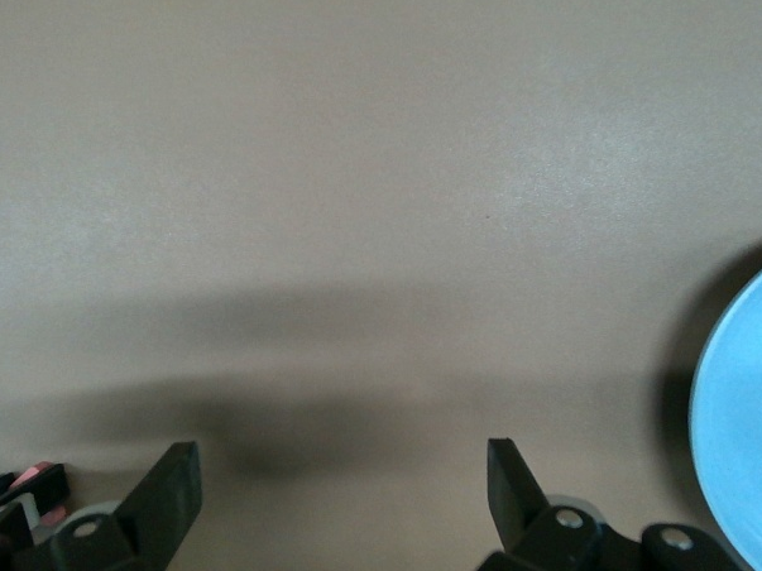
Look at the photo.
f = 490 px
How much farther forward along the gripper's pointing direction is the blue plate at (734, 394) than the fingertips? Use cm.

7.4

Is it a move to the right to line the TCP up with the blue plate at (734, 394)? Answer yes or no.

Yes.

